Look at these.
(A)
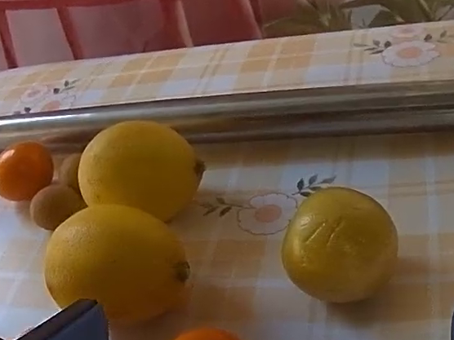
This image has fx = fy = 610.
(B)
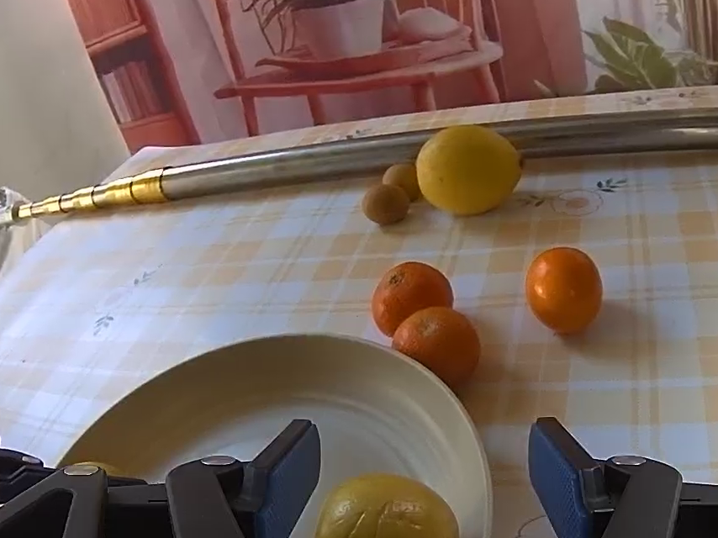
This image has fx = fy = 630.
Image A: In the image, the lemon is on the right.
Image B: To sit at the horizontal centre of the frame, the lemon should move left.
